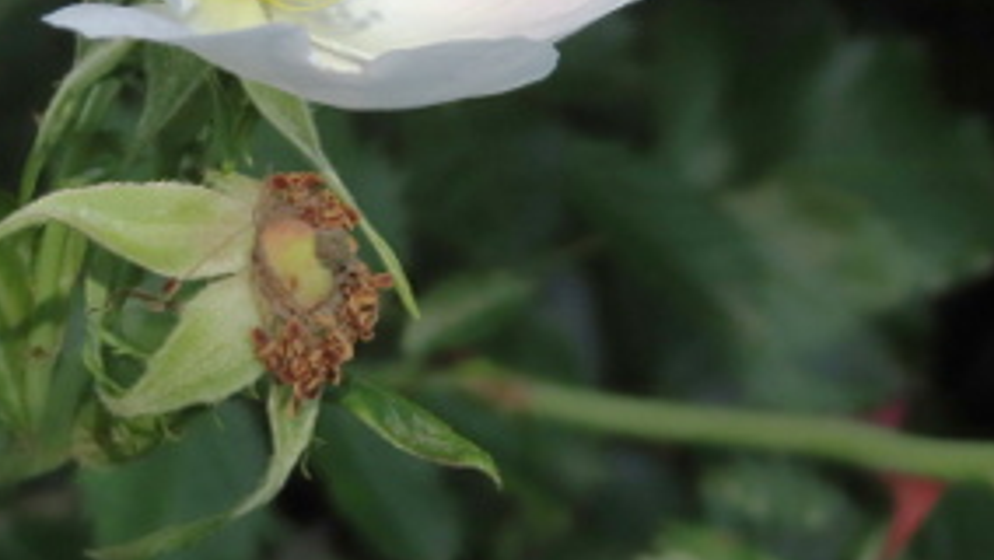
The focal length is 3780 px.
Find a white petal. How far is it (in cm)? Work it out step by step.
Location: (330, 68)
Edges: (47, 19), (544, 75)
Size in pixels = √((544 − 47)² + (75 − 19)²) = 500 px
Physical size ≈ 2.8 cm
Distance = focal length × physical size / size in pixels = 3780 × 2.8 / 500 = 21.2 cm
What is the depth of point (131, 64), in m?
0.227
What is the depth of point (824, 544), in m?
0.331
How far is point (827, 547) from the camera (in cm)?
33.2
